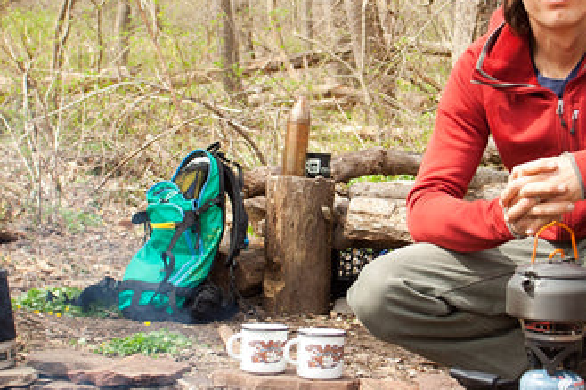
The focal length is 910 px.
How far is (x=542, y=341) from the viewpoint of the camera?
7.79 ft

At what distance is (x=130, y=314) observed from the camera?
14.7 feet

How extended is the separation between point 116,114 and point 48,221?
4.32 ft

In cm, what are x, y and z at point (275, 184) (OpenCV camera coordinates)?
(-9, -6, 475)

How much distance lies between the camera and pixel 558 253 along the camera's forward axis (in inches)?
95.2

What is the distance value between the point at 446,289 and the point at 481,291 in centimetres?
11

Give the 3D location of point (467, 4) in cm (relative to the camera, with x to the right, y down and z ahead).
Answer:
(131, -144, 676)

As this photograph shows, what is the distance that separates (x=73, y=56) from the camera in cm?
805

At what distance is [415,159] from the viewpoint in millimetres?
5535

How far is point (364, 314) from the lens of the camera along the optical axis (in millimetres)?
2953

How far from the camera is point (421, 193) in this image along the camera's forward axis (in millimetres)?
2930

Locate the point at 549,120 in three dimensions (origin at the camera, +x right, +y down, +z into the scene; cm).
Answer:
(80, -23, 279)

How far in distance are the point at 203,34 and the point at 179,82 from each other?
187 centimetres

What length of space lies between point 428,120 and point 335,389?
4.45 m

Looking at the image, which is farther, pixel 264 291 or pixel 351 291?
pixel 264 291

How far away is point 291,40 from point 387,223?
607cm

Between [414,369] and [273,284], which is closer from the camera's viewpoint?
[414,369]

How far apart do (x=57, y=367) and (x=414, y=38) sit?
5035mm

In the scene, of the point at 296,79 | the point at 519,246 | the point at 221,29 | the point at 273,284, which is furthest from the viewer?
the point at 221,29

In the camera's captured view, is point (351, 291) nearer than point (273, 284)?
Yes

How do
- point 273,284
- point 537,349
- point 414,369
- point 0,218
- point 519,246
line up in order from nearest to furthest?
point 537,349, point 519,246, point 414,369, point 273,284, point 0,218

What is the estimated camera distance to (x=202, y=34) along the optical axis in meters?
8.59

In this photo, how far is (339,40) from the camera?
9.56 m
